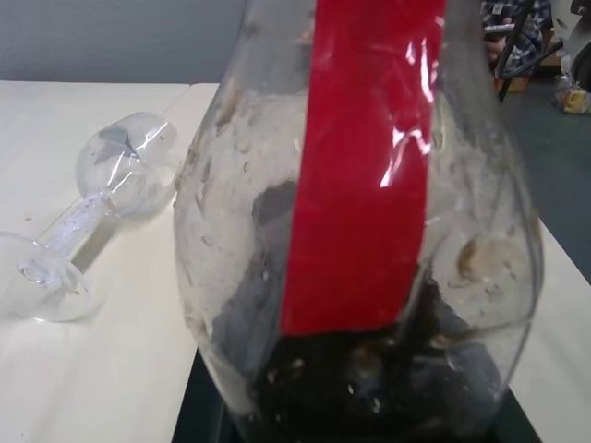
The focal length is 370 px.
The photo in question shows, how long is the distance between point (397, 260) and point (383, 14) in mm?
50

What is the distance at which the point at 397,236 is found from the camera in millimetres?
77

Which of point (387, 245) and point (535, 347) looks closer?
point (387, 245)

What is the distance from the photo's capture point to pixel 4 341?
20.5 centimetres

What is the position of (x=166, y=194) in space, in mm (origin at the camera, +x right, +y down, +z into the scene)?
(-107, -24, 301)

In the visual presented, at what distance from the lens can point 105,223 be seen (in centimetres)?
28.9

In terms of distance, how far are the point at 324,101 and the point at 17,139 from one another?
481mm

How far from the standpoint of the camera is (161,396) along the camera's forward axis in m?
0.180

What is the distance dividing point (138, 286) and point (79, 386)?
6.8 centimetres

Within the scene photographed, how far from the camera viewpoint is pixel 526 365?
0.624ft

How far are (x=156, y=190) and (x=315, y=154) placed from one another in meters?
0.235

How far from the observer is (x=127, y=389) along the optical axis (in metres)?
0.183

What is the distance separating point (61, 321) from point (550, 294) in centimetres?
30.2

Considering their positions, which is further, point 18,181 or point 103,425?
point 18,181

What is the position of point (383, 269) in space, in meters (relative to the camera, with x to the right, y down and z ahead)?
(0.018, 0.009, 0.075)

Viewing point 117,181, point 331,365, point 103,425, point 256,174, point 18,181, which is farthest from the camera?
point 18,181

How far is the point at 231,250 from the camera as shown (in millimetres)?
118

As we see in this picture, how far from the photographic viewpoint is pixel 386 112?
0.263 ft

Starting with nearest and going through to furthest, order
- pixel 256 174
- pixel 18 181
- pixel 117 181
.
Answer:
1. pixel 256 174
2. pixel 117 181
3. pixel 18 181

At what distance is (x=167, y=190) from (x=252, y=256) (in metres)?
0.185

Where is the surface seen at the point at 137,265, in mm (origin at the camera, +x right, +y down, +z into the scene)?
(-110, 29, 252)

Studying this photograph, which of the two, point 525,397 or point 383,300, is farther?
point 525,397

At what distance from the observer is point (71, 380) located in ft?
0.611
